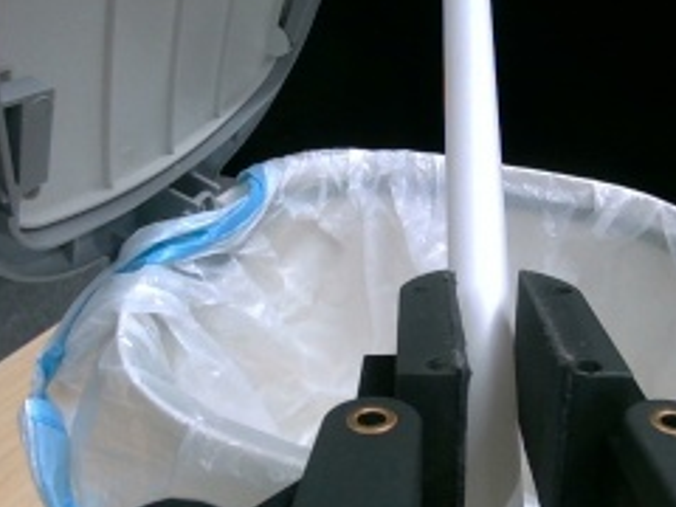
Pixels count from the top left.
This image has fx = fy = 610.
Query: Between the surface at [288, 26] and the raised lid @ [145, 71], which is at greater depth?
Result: surface at [288, 26]
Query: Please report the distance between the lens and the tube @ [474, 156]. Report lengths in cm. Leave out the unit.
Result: 13.2
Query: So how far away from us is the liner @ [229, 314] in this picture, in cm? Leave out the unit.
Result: 21.9
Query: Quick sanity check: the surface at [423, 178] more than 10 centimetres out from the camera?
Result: yes
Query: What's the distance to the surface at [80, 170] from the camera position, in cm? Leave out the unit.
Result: 18.2
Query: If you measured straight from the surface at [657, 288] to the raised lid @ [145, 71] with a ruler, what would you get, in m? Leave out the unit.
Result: 0.213
